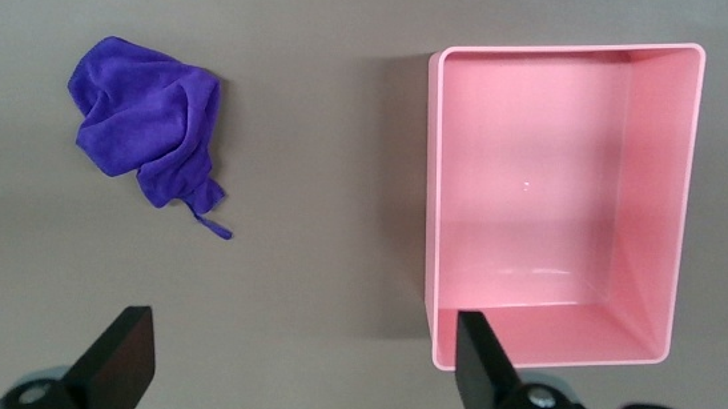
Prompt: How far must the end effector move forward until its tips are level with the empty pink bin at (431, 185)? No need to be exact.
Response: 0.36 metres

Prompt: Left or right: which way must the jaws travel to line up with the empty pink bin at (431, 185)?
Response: right

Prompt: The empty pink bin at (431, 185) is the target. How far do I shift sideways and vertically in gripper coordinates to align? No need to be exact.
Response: right by 0.10 metres, down by 0.04 metres

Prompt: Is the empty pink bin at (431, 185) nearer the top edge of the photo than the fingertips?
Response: yes

